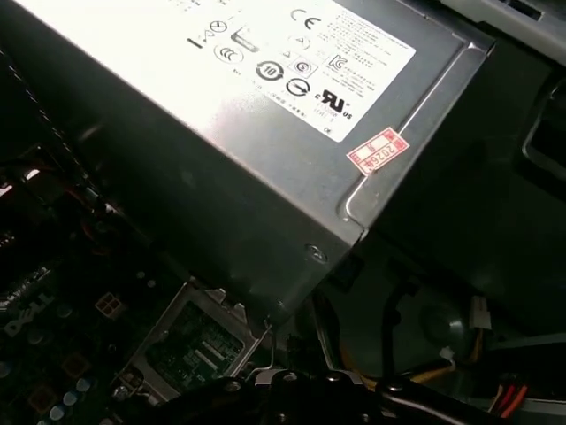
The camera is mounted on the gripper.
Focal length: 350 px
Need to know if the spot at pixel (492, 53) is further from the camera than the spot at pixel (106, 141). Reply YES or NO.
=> NO.
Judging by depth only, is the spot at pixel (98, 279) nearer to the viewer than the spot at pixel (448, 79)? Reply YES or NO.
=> NO.
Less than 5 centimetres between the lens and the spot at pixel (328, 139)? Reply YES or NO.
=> NO.
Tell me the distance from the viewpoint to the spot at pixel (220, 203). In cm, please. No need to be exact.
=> Approx. 10 centimetres.
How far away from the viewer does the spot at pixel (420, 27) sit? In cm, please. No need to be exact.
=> Approx. 10 centimetres.
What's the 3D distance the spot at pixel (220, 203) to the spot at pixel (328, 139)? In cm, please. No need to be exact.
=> Approx. 4 centimetres.
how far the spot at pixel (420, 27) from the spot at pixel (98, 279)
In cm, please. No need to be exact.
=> Approx. 19 centimetres.
